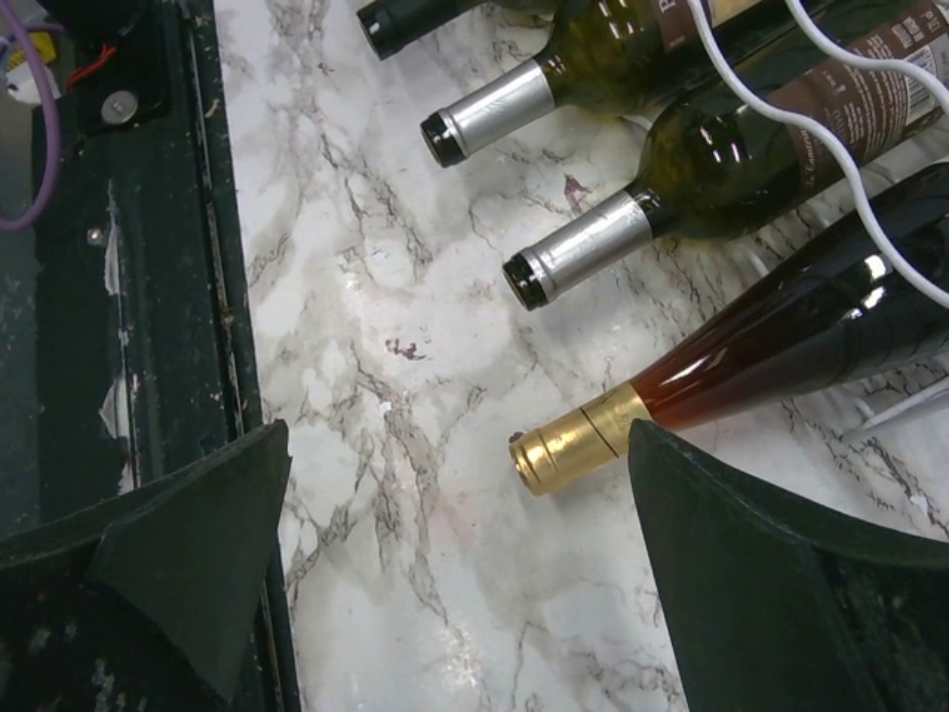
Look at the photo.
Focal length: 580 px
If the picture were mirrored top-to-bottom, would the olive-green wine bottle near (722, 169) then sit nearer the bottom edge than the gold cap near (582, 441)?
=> yes
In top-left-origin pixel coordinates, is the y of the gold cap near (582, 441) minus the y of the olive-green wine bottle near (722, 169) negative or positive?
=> positive
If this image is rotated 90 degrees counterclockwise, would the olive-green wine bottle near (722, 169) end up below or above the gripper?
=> above
